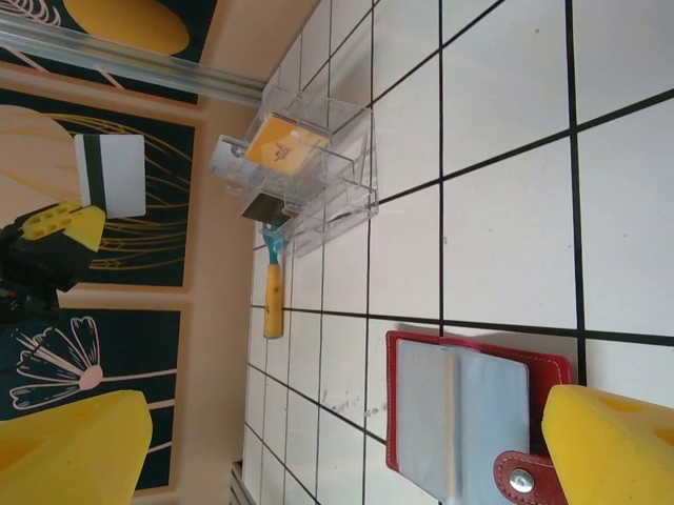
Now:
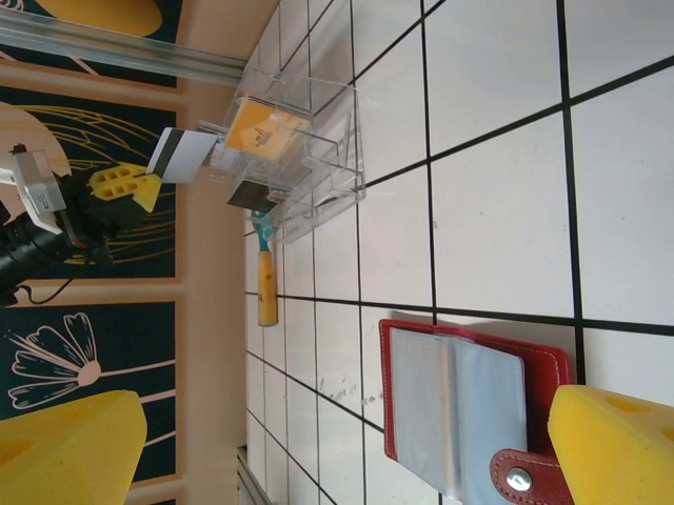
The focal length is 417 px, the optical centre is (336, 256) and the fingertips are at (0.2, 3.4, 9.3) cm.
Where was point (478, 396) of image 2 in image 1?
[482, 404]
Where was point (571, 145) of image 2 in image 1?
[577, 168]
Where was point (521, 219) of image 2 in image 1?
[528, 236]
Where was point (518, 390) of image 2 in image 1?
[522, 396]
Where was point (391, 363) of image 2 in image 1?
[396, 374]
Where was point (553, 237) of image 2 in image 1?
[558, 253]
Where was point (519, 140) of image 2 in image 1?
[528, 162]
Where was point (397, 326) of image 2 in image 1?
[404, 337]
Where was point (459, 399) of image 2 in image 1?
[463, 407]
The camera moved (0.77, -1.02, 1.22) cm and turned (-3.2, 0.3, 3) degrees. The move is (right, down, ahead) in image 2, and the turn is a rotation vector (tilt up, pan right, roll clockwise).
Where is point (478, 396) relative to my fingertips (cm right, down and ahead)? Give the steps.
In image 1: (482, 404)
Lens distortion: small
Without the rotation = (482, 404) rotated by (3.2, -0.3, -3) degrees = (484, 370)
Parallax in y = 370 - 396 = -26 px
Pixels from centre = 370 - 256 = 114 px
Depth = (focal length × move down - pixels from centre × move ahead) / parallax = (417 × (-1.02) - 114 × 1.22) / (-26) = (-425.34 - 139.08) / (-26) = -564.42 / (-26) = 21.7 cm
Right of the camera = (x - centre x) × depth / focal length = (478 - 336) × 21.7 / 417 = 7.4 cm
Down from the camera = (y - centre y) × depth / focal length = (396 - 256) × 21.7 / 417 = 7.3 cm
From the fingertips = (right, down, depth) - fingertips = (7.4, 7.3, 21.7) - (0.2, 3.4, 9.3) = (7.2, 3.9, 12.4) cm
Between the fingers? no
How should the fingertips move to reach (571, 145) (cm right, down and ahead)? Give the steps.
In image 1: (577, 168)
Lens distortion: small
Without the rotation = (577, 168) rotated by (3.2, -0.3, -3) degrees = (572, 131)
Parallax in y = 131 - 145 = -14 px
Pixels from centre = 131 - 256 = -125 px
Depth = (focal length × move down - pixels from centre × move ahead) / parallax = (417 × (-1.02) - (-125) × 1.22) / (-14) = (-425.34 - (-152.5)) / (-14) = -272.84 / (-14) = 19.5 cm
Right of the camera ≈ 11.1 cm
Down from the camera ≈ -5.3 cm
From the fingertips = (right, down, depth) - fingertips = (11.1, -5.3, 19.5) - (0.2, 3.4, 9.3) = (10.9, -8.7, 10.2) cm
Between the fingers? no
